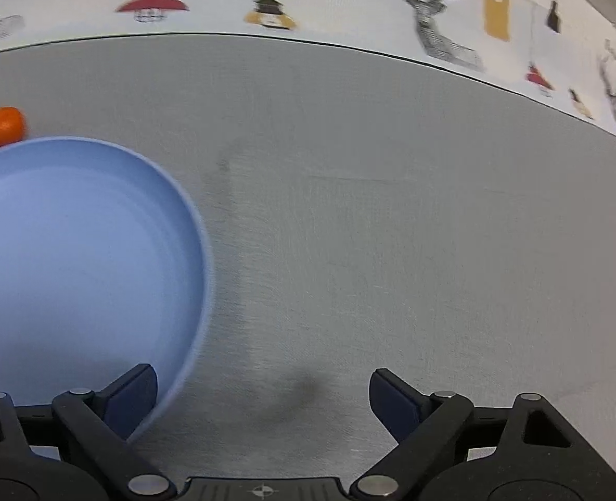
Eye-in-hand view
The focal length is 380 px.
How much farther than the point at x=524, y=224 is the point at x=538, y=144 from the camera? Reply in plain English. Answer: Seen from the camera, the point at x=538, y=144 lies further off than the point at x=524, y=224 by about 4.4 in.
Tell me how far it is between the point at x=37, y=147 and the point at x=375, y=29. Reply in plain English. Answer: The distance of the point at x=37, y=147 from the point at x=375, y=29 is about 16.9 in.
Say which is more distant from the camera: the point at x=154, y=233 or the point at x=375, y=29. Reply in plain English. Answer: Seen from the camera, of the point at x=154, y=233 and the point at x=375, y=29 the further one is the point at x=375, y=29.
What's the as-the-crow-flies distance from the point at x=524, y=224 to the point at x=375, y=250? Reply in plain English. Answer: A straight line from the point at x=524, y=224 to the point at x=375, y=250 would be 6.7 in long.
I'd like the distance from the camera to the point at x=436, y=373. Reply in plain English. Answer: Seen from the camera, the point at x=436, y=373 lies at a depth of 8.2 in.
the depth at the point at x=37, y=147? Reply in plain English. Answer: Along the camera's viewing axis, the point at x=37, y=147 is 7.5 in out.
Length of the straight line joining the point at x=154, y=233 and the point at x=538, y=144? Reply in plain English. Answer: Taking depth into account, the point at x=154, y=233 and the point at x=538, y=144 are 18.2 in apart.
